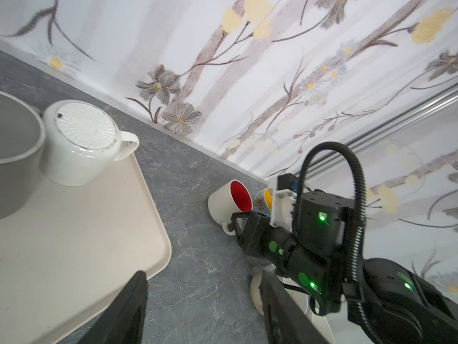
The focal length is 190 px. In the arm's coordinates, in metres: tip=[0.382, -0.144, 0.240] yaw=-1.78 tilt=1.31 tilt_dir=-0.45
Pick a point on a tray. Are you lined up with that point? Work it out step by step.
Tray: pixel (23, 275)
Spot straight below the gripper: (71, 328)
Error right in the image ≈ -0.064 m
Error up in the image ≈ 0.041 m
Image right, in the arm's axes = (cos(yaw), sin(yaw)) = (cos(-1.78), sin(-1.78)) = (-0.208, -0.978)
Image up, in the arm's axes = (-sin(yaw), cos(yaw)) = (0.978, -0.208)
Move = error right × image right + error up × image up = -0.064 × (-0.208, -0.978) + 0.041 × (0.978, -0.208) = (0.053, 0.054) m
Goal = tip + move = (0.382, -0.144) + (0.053, 0.054) = (0.435, -0.090) m
Length of the move = √(0.053² + 0.054²) = 0.076 m
Lined up (within 0.02 m)? 0.076 ≥ 0.02, so no
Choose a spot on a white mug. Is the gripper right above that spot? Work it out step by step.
White mug: pixel (229, 201)
Spot straight below the gripper: (71, 328)
Error right in the image ≈ 0.214 m
Error up in the image ≈ 0.218 m
Image right, in the arm's axes = (cos(yaw), sin(yaw)) = (cos(-1.78), sin(-1.78)) = (-0.208, -0.978)
Image up, in the arm's axes = (-sin(yaw), cos(yaw)) = (0.978, -0.208)
Move = error right × image right + error up × image up = 0.214 × (-0.208, -0.978) + 0.218 × (0.978, -0.208) = (0.169, -0.255) m
Goal = tip + move = (0.382, -0.144) + (0.169, -0.255) = (0.551, -0.399) m
Length of the move = √(0.169² + (-0.255)²) = 0.306 m
Lined up (within 0.02 m)? 0.306 ≥ 0.02, so no
